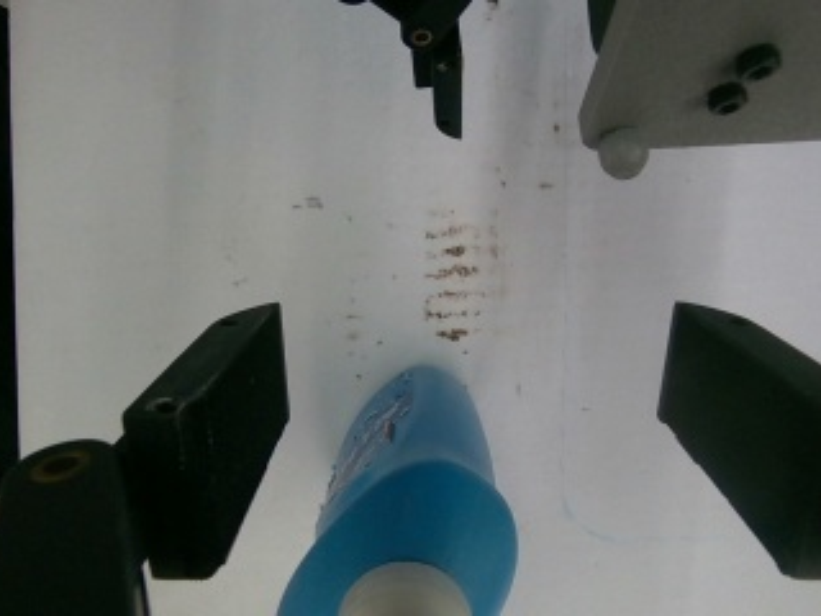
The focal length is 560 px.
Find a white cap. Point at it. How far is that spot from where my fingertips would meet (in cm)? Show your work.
Where the fingertips would meet: at (466, 340), depth ≈ 11.2 cm
White cap: at (401, 589), depth ≈ 12.5 cm
Ahead = object depth - fingertip depth = 12.5 - 11.2 = 1.3 cm
Right of the fingertips ≈ -1.3 cm
Down from the fingertips ≈ 5.7 cm
Straight-line distance = sqrt(ahead^2 + right^2 + down^2) = sqrt(1.3^2 + (-1.3)^2 + 5.7^2) = 6.0 cm
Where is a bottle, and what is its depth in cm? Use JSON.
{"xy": [414, 553], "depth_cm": 13.9}
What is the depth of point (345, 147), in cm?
30.0
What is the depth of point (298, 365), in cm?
30.7
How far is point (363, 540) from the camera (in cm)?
14.4
